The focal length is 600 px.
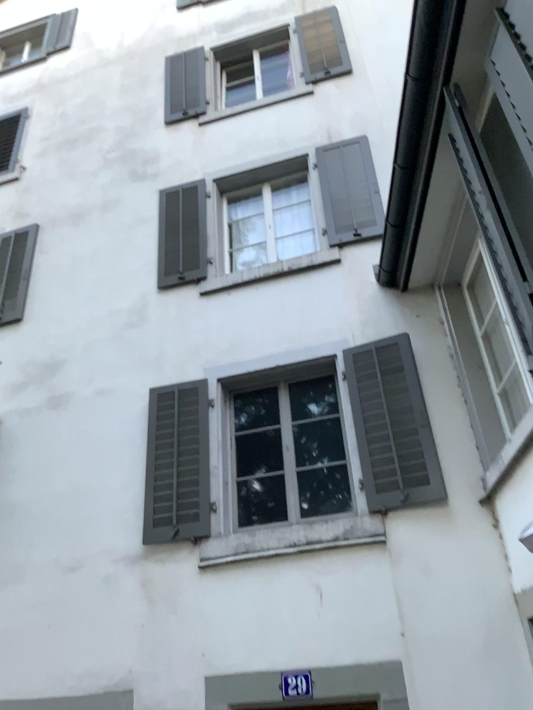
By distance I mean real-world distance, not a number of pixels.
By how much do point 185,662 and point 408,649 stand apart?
1529mm

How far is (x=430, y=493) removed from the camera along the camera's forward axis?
4195mm

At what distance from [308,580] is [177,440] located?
156 cm

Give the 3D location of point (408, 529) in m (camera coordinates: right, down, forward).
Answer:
(0.99, 1.27, 4.14)

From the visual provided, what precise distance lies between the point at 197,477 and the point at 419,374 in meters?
1.94

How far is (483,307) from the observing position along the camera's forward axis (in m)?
4.33

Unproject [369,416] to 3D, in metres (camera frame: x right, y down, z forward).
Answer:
(0.80, 0.53, 4.59)

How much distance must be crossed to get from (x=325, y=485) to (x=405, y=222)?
2.13 meters

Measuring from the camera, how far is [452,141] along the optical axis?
10.5 feet

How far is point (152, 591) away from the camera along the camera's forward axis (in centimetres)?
448

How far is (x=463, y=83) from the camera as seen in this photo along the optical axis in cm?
342

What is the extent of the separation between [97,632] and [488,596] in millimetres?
2791

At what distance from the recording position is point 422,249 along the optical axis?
186 inches

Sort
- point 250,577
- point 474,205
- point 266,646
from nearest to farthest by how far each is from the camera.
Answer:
point 474,205, point 266,646, point 250,577

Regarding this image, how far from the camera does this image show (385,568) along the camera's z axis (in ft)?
13.3

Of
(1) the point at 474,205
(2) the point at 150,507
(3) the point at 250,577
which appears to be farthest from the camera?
(2) the point at 150,507

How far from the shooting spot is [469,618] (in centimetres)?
378

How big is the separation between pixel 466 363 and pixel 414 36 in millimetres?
2397

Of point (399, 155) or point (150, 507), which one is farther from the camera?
point (150, 507)

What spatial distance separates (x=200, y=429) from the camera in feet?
16.2

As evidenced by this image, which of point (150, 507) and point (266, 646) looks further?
point (150, 507)

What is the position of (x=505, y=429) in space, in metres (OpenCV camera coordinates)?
(1.66, 0.57, 4.11)

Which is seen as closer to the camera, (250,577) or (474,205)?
(474,205)
